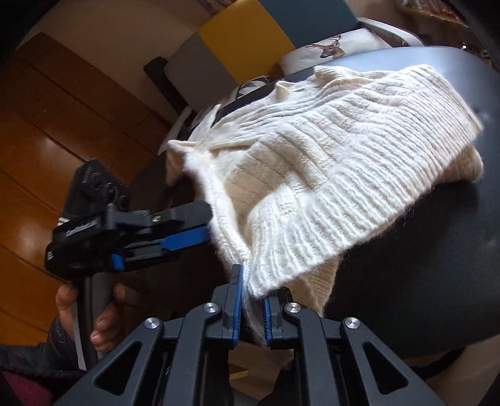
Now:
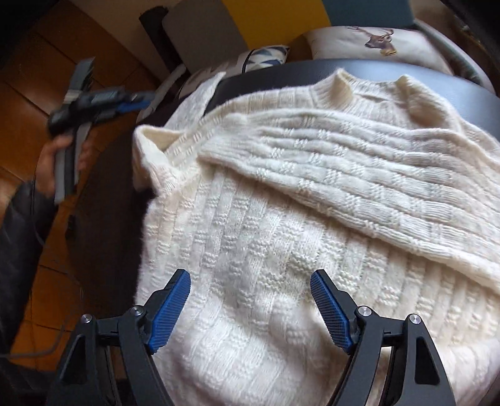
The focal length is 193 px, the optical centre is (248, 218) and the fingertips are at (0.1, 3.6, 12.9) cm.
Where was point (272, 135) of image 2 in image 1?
[245, 125]
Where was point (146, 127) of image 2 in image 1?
[174, 140]
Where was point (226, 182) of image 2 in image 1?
[224, 153]
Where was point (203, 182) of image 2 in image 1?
[213, 158]
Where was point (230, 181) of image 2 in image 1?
[226, 151]
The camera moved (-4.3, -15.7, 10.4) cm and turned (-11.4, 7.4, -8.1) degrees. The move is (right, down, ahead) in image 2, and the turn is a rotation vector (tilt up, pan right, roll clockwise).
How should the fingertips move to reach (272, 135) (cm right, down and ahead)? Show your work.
Match in image 1: (245, 125)
Lens distortion: too large to triangulate
Estimated depth ≈ 20.1 cm
Right of the camera ≈ 2.7 cm
Down from the camera ≈ -9.4 cm
Offset = (right, down, depth) - fingertips = (2.7, -9.4, 20.1) - (0.1, 3.6, 12.9) = (2.6, -13.0, 7.2) cm
If I closed now, would that point be between the fingertips? no
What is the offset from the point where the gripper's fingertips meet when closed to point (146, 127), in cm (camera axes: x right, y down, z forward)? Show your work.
Match in image 1: (174, 140)
Lens distortion: too large to triangulate
Estimated depth ≈ 22.2 cm
Right of the camera ≈ -14.5 cm
Down from the camera ≈ -12.9 cm
Offset = (right, down, depth) - fingertips = (-14.5, -12.9, 22.2) - (0.1, 3.6, 12.9) = (-14.6, -16.5, 9.3) cm
If I closed now, would that point be between the fingertips? no
